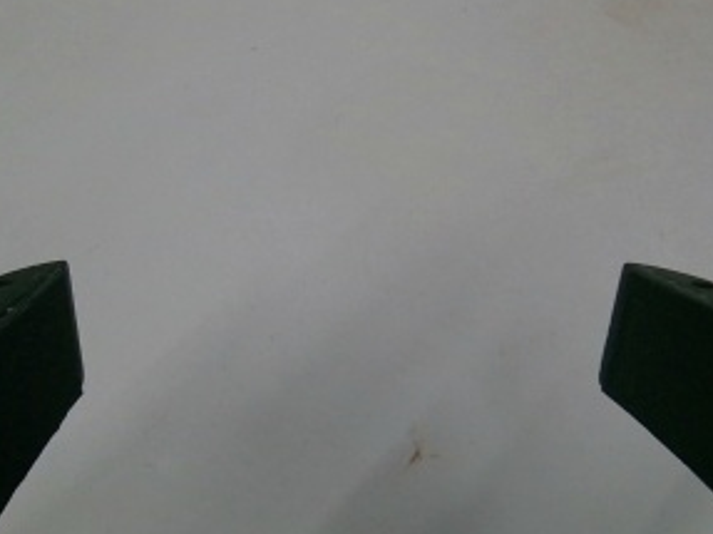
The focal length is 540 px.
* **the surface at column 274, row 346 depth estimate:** 16.8 centimeters
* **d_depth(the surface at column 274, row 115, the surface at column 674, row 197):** 4.0 centimeters
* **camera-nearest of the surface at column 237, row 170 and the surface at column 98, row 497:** the surface at column 98, row 497
